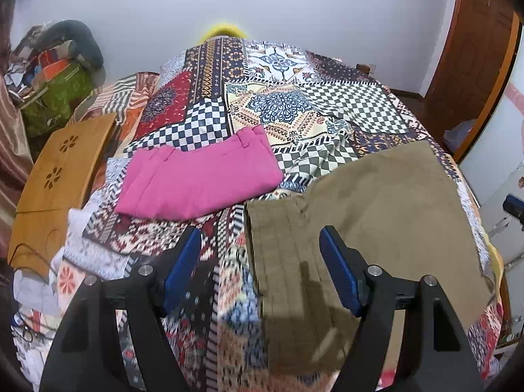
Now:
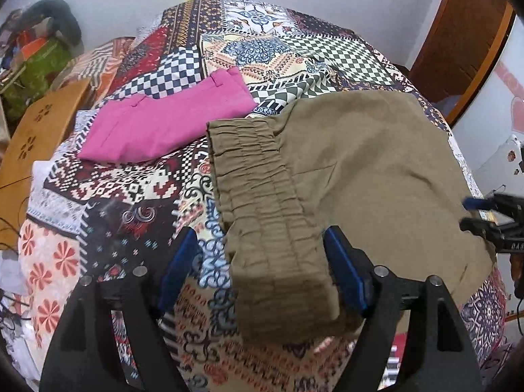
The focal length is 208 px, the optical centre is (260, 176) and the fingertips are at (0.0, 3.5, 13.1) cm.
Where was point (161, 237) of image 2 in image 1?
[202, 294]
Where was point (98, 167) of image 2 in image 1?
[135, 221]
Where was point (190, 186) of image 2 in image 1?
[228, 257]
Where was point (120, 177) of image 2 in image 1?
[157, 234]
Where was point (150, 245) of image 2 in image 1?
[192, 300]
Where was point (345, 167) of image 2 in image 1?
[362, 234]
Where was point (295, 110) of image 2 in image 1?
[318, 185]
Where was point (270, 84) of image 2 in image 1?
[293, 146]
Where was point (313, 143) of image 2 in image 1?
[334, 214]
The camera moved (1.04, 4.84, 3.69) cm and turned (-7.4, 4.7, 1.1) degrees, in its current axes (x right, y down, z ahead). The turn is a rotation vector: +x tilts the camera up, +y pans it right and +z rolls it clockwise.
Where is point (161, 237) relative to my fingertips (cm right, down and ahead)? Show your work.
In image 1: (202, 294)
Lens distortion: too large to triangulate
Depth ≈ 16.5 cm
Right of the camera ≈ -8.9 cm
Down from the camera ≈ 5.5 cm
Offset = (right, down, depth) − fingertips = (-8.9, 5.5, 16.5) − (0.0, 3.5, 13.1) = (-8.9, 2.0, 3.4) cm
Between the fingers? no
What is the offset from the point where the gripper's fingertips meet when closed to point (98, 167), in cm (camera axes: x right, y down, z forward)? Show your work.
In image 1: (135, 221)
Lens distortion: too large to triangulate
Depth ≈ 21.2 cm
Right of the camera ≈ -21.3 cm
Down from the camera ≈ -1.1 cm
Offset = (right, down, depth) − fingertips = (-21.3, -1.1, 21.2) − (0.0, 3.5, 13.1) = (-21.3, -4.6, 8.1) cm
Between the fingers? no
